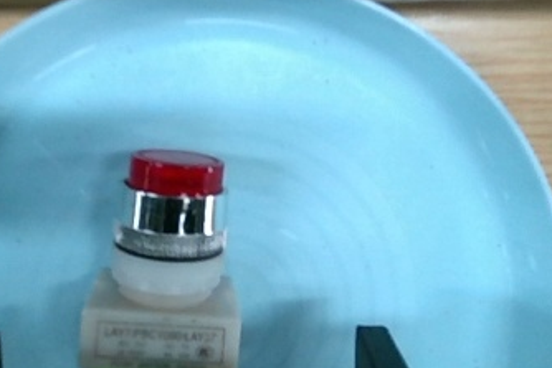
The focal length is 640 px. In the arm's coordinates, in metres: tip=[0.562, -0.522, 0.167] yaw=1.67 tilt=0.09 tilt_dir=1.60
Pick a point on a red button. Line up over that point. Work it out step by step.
Red button: pixel (169, 317)
Spot straight below the gripper: (181, 346)
Error right in the picture ≈ -0.003 m
Error up in the picture ≈ 0.012 m
Picture right, in the arm's axes = (cos(yaw), sin(yaw)) = (cos(1.67), sin(1.67)) = (-0.099, 0.995)
Picture up, in the arm's axes = (-sin(yaw), cos(yaw)) = (-0.995, -0.099)
Move = error right * picture right + error up * picture up = -0.003 * (-0.099, 0.995) + 0.012 * (-0.995, -0.099) = (-0.012, -0.004) m
Target = tip + move = (0.562, -0.522) + (-0.012, -0.004) = (0.550, -0.526) m
Length of the move = sqrt((-0.012)^2 + (-0.004)^2) = 0.013 m
Lined up before moving (within 0.02 m)? 0.013 < 0.02, so yes
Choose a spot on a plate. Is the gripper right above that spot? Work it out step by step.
Plate: pixel (399, 180)
Spot straight below the gripper: (181, 346)
Error right in the picture ≈ 0.063 m
Error up in the picture ≈ 0.038 m
Picture right, in the arm's axes = (cos(yaw), sin(yaw)) = (cos(1.67), sin(1.67)) = (-0.099, 0.995)
Picture up, in the arm's axes = (-sin(yaw), cos(yaw)) = (-0.995, -0.099)
Move = error right * picture right + error up * picture up = 0.063 * (-0.099, 0.995) + 0.038 * (-0.995, -0.099) = (-0.044, 0.059) m
Target = tip + move = (0.562, -0.522) + (-0.044, 0.059) = (0.518, -0.463) m
Length of the move = sqrt((-0.044)^2 + 0.059^2) = 0.074 m
Lined up (within 0.02 m)? 0.074 >= 0.02, so no
